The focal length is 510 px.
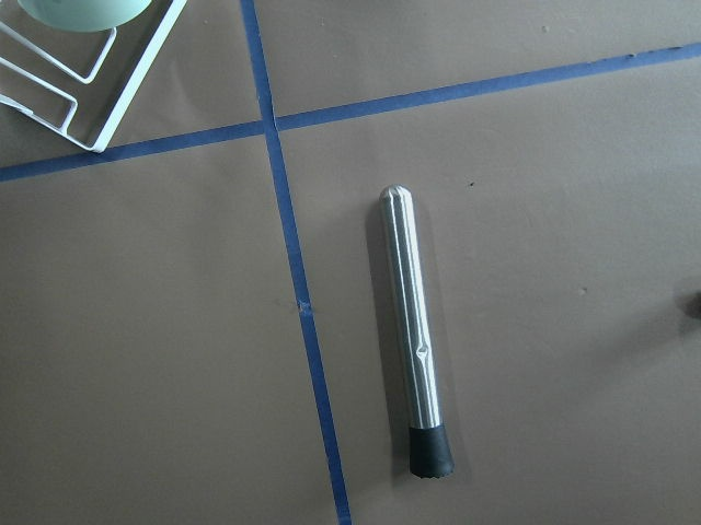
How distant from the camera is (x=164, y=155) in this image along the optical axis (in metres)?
0.36

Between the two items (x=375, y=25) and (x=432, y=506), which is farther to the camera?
(x=432, y=506)

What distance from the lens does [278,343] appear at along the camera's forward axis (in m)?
0.38

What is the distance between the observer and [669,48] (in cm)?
36.5

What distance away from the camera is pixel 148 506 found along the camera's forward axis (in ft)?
1.25

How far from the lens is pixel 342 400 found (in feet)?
1.24

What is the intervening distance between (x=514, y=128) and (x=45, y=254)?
1.148ft

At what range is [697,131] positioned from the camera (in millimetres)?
369

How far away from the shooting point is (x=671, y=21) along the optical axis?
36.3 cm

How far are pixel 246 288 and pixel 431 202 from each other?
14.8 centimetres

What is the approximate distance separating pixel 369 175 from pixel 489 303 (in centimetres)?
12.8

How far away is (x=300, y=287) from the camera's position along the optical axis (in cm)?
37.2

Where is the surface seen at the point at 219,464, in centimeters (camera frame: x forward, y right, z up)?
(37.9, -9.8, -14.8)

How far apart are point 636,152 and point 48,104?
0.42 m

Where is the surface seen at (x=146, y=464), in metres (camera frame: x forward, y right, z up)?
(0.378, -0.152, -0.148)

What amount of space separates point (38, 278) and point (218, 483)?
0.656 feet

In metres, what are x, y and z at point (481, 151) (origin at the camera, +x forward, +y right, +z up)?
(0.368, 0.094, 0.082)

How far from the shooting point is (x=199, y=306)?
0.37 m

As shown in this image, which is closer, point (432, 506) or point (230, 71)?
point (230, 71)

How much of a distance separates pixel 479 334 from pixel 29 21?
0.39 metres
